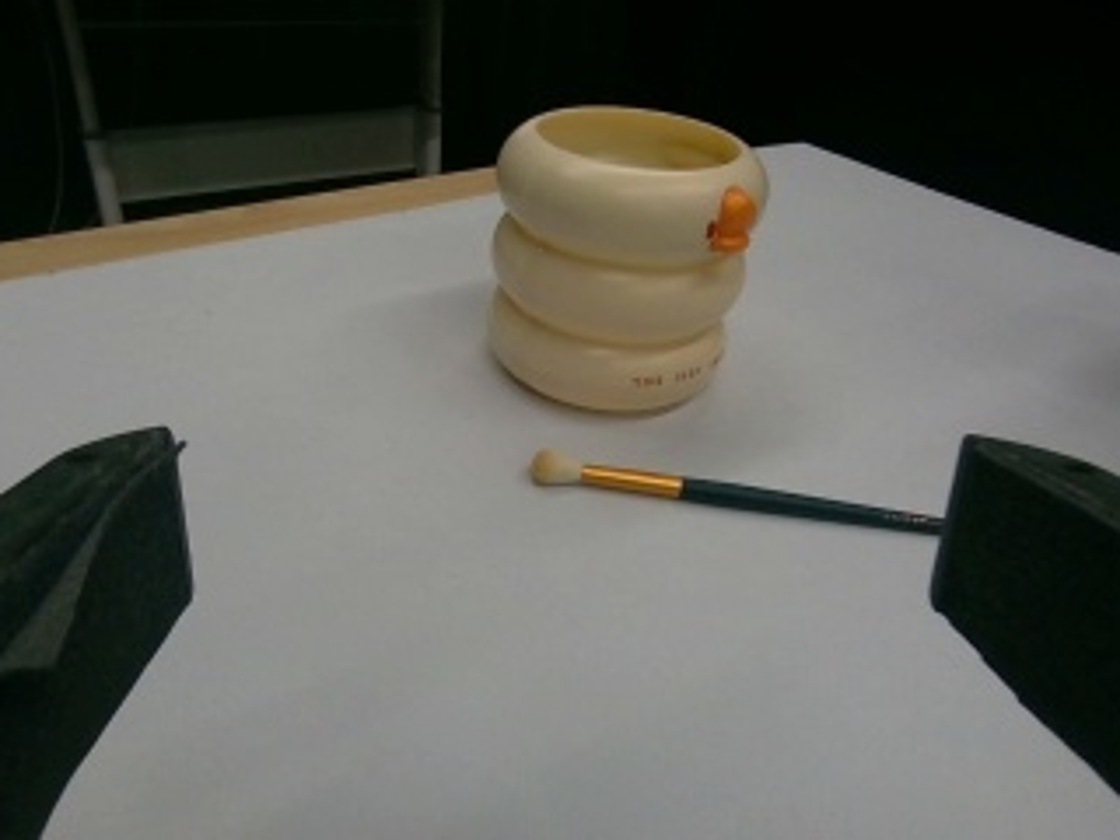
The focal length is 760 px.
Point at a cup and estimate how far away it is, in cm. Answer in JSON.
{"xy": [624, 253], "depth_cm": 26.5}
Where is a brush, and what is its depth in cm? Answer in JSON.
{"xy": [722, 491], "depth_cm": 27.1}
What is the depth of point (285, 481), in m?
0.27
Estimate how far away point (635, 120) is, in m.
0.32
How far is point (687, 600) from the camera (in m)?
0.24
